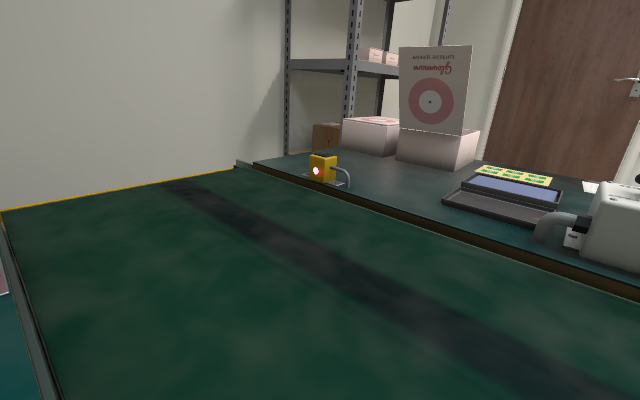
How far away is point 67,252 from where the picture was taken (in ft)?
0.787

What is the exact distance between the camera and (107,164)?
995mm

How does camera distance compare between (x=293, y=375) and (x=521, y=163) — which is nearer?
(x=293, y=375)

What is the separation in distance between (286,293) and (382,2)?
213.6 cm

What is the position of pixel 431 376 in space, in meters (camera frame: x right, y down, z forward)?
(0.057, 0.091, 0.153)

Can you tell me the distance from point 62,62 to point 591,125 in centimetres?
272.3

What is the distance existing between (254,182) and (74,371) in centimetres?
30.9

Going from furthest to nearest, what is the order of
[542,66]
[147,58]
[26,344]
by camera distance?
[542,66]
[147,58]
[26,344]

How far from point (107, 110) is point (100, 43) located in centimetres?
19.4

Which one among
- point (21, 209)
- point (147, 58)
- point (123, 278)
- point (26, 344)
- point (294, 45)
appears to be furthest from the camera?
point (294, 45)

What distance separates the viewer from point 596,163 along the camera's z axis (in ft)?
6.430

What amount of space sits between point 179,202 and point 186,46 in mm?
972

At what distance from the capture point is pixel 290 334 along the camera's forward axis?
174 mm

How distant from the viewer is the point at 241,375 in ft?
0.486

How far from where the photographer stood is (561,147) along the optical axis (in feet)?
6.754

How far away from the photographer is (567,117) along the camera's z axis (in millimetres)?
2001

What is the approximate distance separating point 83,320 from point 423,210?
0.316 metres

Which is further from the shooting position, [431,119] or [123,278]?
[431,119]

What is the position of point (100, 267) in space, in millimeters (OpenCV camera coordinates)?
(-165, 51, 224)

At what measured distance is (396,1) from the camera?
1875mm

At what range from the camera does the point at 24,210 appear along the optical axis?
12.06 inches

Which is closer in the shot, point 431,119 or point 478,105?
point 431,119

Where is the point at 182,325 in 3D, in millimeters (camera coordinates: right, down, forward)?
(-81, 74, 176)
